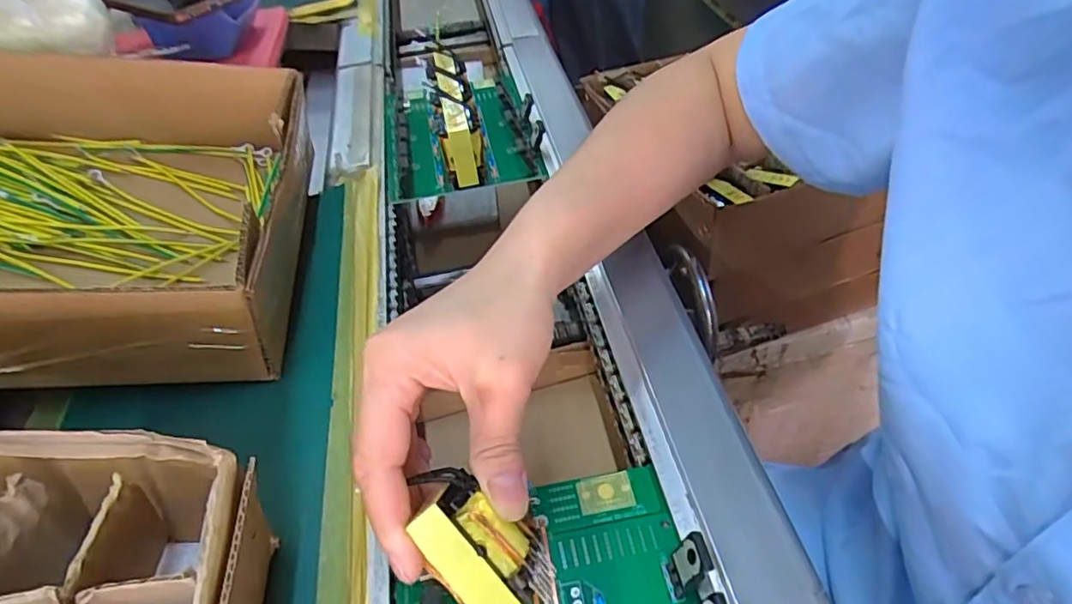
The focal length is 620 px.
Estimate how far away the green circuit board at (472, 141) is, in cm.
51.2
